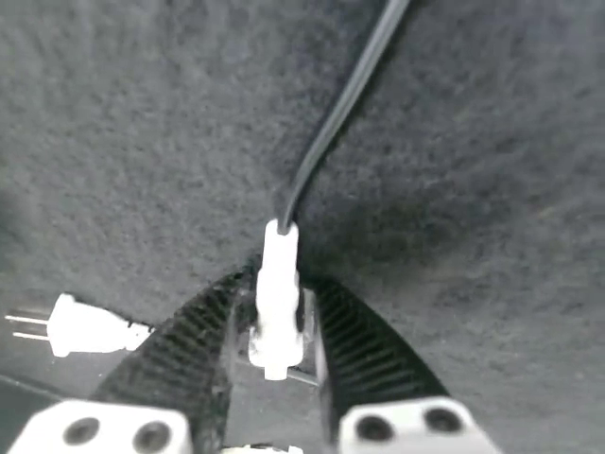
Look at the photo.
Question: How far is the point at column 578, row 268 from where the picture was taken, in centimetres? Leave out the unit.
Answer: 10.3

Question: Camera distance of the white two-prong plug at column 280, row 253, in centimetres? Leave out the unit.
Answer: 11.0

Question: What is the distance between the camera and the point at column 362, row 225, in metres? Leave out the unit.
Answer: 0.105

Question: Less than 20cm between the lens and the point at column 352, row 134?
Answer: Yes

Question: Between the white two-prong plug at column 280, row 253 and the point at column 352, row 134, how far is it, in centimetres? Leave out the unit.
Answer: 3.8

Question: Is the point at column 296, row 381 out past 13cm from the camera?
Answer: Yes

